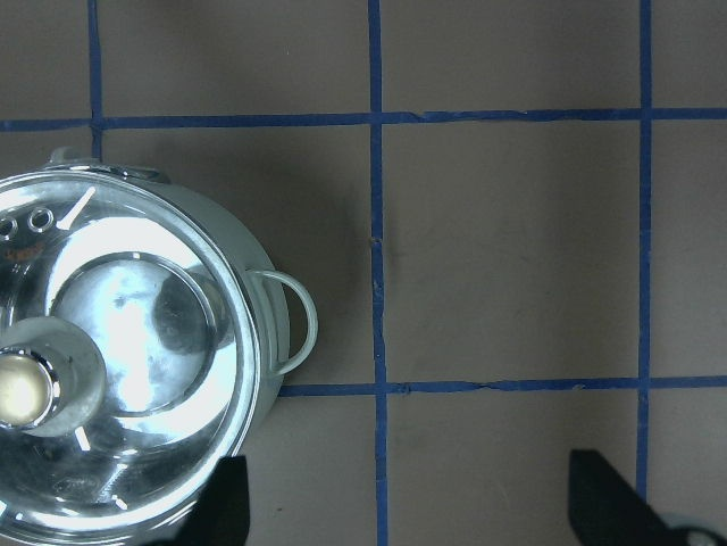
How far are the fingers' ends from the lid near <130, 340> (centimetres)?
Approx. 33.2 centimeters.

